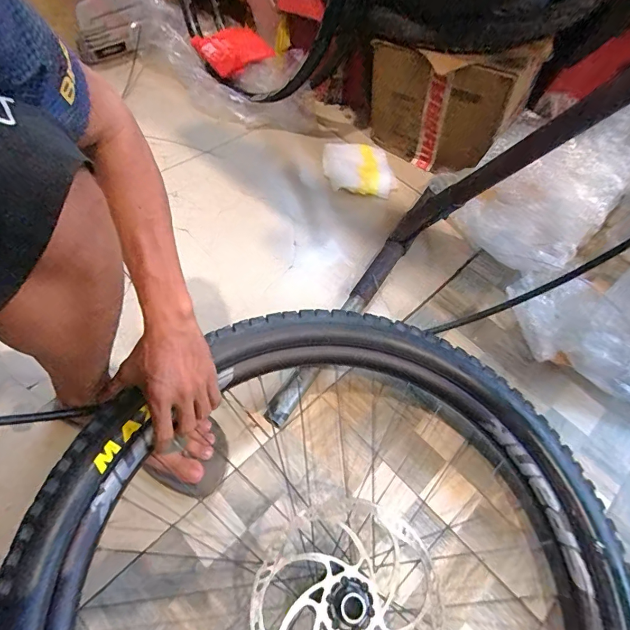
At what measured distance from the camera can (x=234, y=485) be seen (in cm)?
57.2

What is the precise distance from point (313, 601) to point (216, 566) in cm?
16.3

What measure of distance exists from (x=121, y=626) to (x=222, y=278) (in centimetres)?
52.6

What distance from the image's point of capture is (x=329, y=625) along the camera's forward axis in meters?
0.412

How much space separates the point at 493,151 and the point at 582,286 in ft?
1.026

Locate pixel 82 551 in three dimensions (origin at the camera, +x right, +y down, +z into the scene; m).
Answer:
(-0.244, 0.248, 0.434)

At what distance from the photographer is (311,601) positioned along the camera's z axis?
0.420m

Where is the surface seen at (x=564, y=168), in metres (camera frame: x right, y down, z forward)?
(0.497, -0.292, 0.824)

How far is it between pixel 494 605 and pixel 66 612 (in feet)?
1.597

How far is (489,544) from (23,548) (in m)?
0.547

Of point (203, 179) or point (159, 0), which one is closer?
point (203, 179)

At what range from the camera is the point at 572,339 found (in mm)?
641

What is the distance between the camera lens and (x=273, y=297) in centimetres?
76.4

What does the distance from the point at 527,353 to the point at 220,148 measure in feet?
2.566

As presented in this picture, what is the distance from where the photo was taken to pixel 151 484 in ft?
1.849

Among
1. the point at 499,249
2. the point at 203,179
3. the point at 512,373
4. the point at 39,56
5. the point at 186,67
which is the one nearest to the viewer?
the point at 39,56

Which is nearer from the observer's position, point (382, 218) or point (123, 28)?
point (382, 218)

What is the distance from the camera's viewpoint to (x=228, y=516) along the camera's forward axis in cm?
55.1

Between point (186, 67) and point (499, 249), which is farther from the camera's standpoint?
point (186, 67)

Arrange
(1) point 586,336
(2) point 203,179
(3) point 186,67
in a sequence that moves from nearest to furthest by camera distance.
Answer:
(1) point 586,336, (2) point 203,179, (3) point 186,67

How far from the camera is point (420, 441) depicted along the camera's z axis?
0.622 metres

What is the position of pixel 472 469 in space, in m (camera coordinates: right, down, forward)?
(0.230, 0.224, 0.602)

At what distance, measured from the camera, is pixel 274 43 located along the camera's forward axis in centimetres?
106.7
